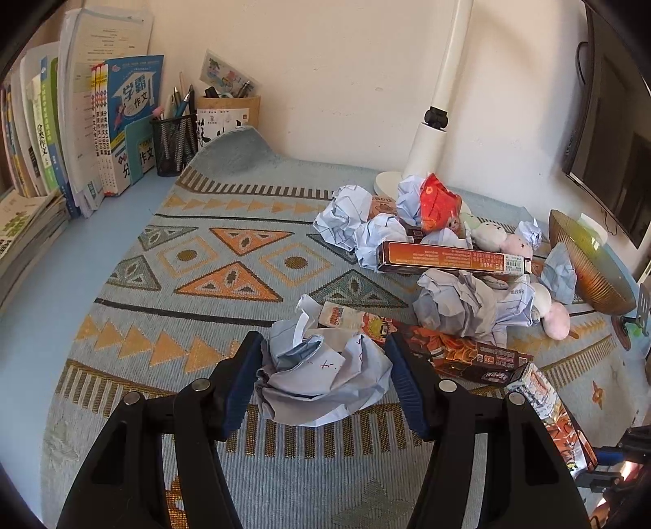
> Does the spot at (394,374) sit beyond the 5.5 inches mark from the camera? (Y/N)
N
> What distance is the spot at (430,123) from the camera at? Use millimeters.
The depth is 298 millimeters.
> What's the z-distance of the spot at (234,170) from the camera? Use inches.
Close to 12.7 inches.
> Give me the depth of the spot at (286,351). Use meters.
0.100 meters.
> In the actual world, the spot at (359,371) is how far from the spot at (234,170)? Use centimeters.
Straight line: 32.4 centimeters.
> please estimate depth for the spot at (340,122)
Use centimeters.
Around 36.0 centimeters.
